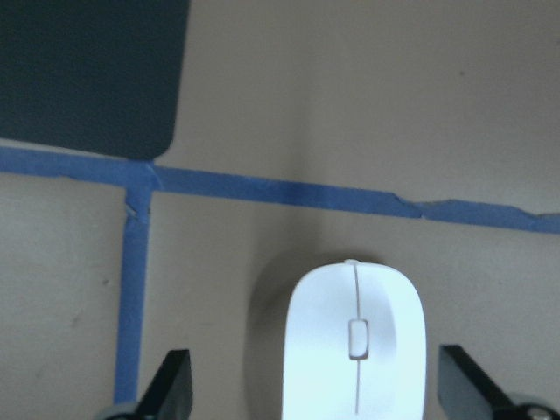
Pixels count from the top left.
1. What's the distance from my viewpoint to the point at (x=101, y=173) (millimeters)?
around 159 mm
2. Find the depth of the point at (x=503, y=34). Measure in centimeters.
around 15.7 cm
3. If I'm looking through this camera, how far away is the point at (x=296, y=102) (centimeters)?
around 15.8 cm
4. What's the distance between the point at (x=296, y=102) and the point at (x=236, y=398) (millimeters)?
around 132 mm
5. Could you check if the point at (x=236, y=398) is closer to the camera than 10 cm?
no
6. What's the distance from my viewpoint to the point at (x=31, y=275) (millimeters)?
around 166 mm
